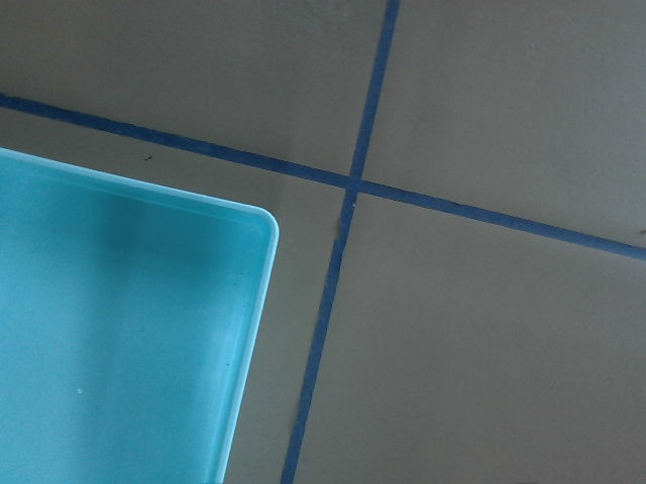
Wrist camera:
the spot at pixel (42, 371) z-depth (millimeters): 357
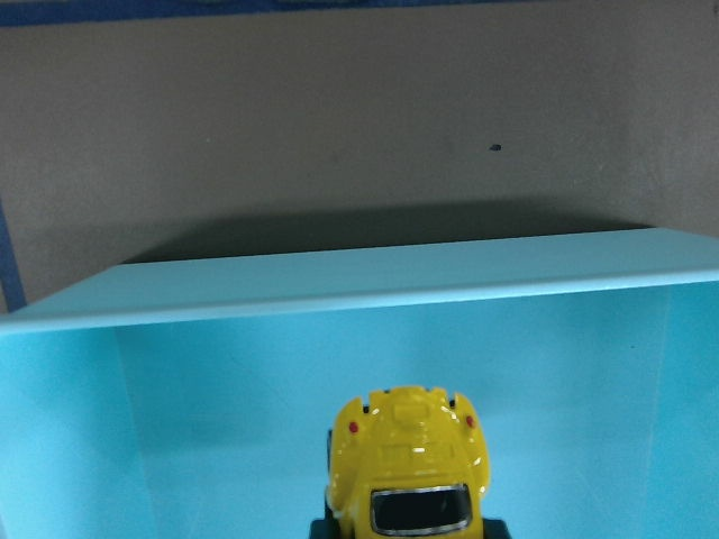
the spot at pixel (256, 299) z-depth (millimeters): 176
